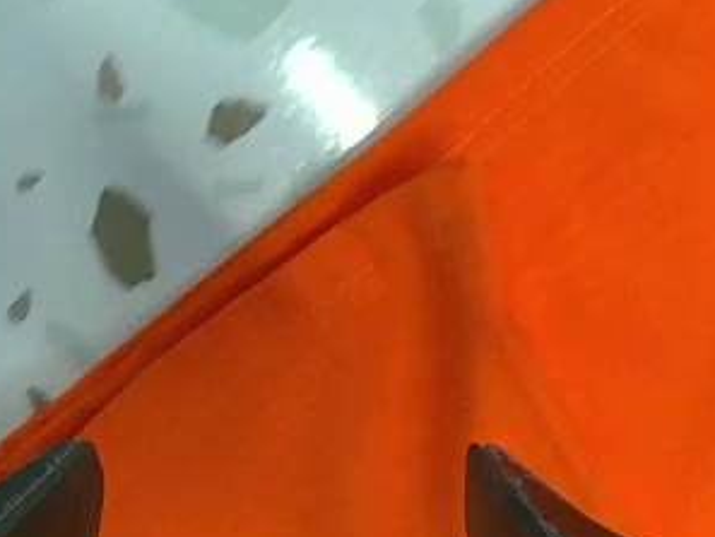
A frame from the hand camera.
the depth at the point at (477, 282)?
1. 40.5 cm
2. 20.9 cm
2. 20.9 cm

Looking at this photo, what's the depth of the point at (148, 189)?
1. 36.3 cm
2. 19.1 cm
2. 19.1 cm

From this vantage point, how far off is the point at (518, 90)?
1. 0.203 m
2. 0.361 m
1. 0.203 m

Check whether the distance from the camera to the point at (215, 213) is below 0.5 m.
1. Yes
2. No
1. Yes

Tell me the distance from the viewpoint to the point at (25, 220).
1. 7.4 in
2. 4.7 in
1. 7.4 in

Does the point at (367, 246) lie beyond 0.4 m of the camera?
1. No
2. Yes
1. No

